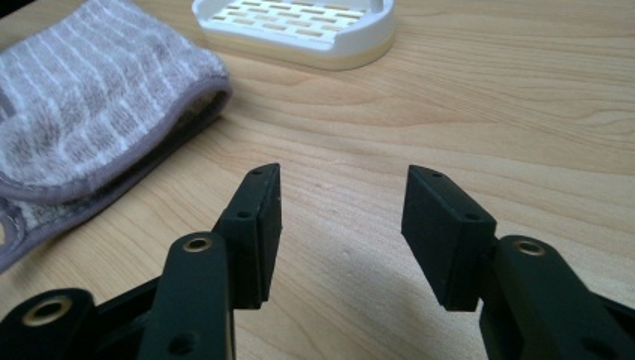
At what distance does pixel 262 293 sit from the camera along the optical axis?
0.08 meters

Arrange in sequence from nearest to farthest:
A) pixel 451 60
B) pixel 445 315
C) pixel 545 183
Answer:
pixel 445 315, pixel 545 183, pixel 451 60

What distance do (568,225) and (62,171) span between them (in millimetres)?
231

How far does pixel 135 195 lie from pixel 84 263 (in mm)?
40

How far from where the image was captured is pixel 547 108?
0.16m

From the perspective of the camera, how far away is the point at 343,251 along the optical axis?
0.13 m

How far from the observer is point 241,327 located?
123mm

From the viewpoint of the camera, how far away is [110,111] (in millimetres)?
186

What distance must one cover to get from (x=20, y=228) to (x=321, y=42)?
0.628 ft

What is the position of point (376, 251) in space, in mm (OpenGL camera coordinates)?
(24, -29, -132)

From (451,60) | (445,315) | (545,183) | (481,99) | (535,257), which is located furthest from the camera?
(451,60)

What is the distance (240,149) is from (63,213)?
0.10m

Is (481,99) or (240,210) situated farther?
(481,99)

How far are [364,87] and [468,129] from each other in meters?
0.07

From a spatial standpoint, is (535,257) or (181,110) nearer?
(535,257)

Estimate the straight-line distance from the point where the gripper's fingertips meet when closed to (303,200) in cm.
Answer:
4.4

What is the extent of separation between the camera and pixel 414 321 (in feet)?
0.37

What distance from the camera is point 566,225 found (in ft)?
0.41

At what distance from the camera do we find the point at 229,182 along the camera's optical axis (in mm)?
170

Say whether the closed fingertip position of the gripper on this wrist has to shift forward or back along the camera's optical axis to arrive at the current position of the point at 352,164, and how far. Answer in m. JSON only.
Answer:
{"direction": "forward", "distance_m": 0.049}

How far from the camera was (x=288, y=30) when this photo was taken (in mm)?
230

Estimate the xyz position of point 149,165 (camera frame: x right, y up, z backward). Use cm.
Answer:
(-9.5, 0.8, -18.4)

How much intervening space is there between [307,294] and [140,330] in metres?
0.07

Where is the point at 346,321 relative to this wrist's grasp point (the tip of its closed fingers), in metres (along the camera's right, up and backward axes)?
(0.002, -0.045, -0.005)

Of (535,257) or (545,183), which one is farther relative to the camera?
(545,183)

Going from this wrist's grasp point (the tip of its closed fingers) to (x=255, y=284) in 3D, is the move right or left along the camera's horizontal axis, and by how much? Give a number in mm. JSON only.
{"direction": "left", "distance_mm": 23}

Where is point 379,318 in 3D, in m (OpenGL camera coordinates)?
(0.022, -0.050, -0.116)
